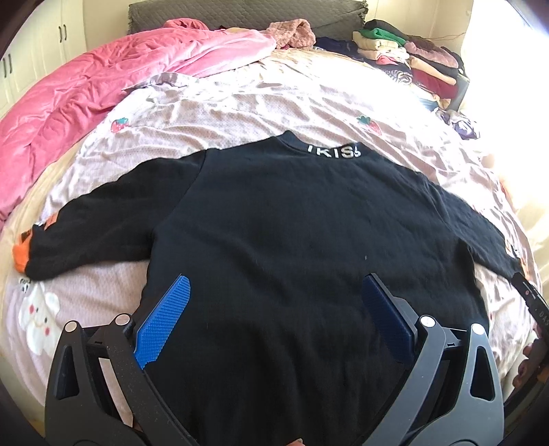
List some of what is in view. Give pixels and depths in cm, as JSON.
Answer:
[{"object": "bed", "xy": [240, 103], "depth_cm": 38.8}]

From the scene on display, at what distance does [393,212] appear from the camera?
26.0 centimetres

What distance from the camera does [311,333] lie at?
158 millimetres

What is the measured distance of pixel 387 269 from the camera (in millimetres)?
206

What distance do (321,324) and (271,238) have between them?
0.329 ft

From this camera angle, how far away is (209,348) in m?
0.142

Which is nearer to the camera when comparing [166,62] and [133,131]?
[133,131]

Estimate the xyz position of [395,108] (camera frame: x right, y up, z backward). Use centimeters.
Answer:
(39.0, 35.2, -53.0)

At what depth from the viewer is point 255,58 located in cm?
74.4

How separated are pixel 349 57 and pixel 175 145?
5.165ft

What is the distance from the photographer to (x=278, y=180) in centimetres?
26.6

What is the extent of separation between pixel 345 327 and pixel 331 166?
21.6 cm

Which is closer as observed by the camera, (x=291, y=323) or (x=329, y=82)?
(x=291, y=323)

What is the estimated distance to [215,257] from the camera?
0.198 metres

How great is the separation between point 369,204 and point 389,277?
104mm

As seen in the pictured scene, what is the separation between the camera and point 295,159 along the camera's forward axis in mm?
288

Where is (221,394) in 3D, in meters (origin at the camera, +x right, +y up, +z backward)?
(-0.042, -0.139, -0.121)

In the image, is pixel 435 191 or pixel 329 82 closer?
pixel 435 191
